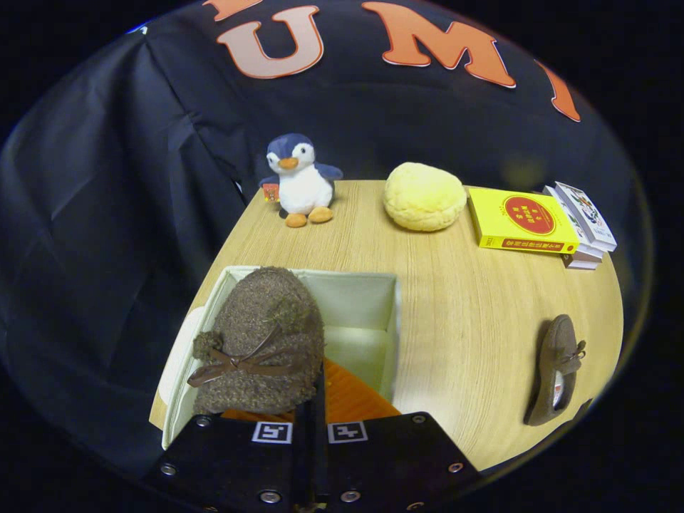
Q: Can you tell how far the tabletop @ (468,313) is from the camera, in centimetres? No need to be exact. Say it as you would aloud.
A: thirty-four centimetres
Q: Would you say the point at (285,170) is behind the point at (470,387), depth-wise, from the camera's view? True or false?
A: true
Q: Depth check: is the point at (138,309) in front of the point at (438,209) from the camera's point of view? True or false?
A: false
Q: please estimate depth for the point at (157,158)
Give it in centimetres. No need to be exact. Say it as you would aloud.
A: fifty-five centimetres
